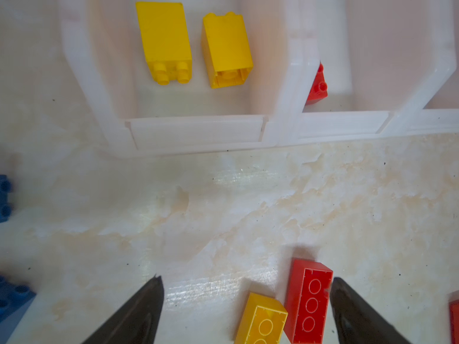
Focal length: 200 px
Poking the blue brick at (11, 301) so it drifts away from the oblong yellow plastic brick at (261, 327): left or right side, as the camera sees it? right
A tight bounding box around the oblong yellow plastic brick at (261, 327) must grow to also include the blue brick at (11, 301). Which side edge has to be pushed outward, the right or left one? left
